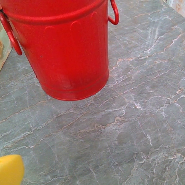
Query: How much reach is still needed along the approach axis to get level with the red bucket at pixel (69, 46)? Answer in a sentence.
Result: The remaining forward travel before the fingers are even with the red bucket at pixel (69, 46) is 0.077 m.
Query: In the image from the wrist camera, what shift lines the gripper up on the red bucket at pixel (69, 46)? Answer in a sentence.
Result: Lining the jaws up with the red bucket at pixel (69, 46) requires a translation of 0.030 m to the left and 0.052 m up.
